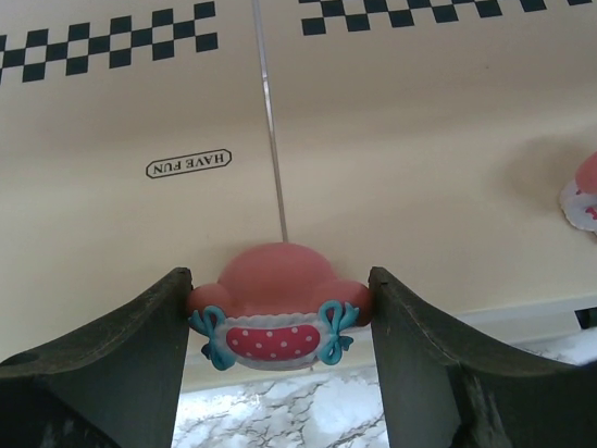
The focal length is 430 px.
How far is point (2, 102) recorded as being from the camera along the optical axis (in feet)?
0.74

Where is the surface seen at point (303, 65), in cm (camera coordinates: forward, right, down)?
(22.3, 0.3, -8.3)

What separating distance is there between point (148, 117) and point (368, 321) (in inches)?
6.00

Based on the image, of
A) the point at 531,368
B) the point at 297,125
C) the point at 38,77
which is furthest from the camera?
the point at 38,77

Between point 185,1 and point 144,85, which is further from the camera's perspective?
point 185,1

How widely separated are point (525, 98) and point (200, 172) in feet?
0.54

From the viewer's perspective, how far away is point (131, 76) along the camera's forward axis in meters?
0.23

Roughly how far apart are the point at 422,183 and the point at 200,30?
148 millimetres

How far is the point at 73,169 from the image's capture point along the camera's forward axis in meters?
0.21

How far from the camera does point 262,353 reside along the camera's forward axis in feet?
0.40

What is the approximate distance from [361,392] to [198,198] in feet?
0.85

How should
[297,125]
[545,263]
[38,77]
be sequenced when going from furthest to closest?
1. [38,77]
2. [297,125]
3. [545,263]

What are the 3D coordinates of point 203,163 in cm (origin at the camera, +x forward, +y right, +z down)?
(20.2, -4.5, -2.9)

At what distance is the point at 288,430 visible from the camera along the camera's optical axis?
0.36 meters

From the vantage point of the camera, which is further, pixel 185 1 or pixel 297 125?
pixel 185 1

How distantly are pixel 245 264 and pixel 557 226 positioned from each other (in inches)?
5.31

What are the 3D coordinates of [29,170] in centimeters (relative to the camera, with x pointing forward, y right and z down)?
(20.7, -13.2, -2.6)

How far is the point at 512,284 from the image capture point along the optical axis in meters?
0.17

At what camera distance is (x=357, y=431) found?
0.36 meters

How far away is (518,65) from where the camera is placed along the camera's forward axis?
0.714 feet

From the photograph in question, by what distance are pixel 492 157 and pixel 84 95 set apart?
208mm

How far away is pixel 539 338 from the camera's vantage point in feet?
1.17

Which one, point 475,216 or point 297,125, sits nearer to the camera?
point 475,216
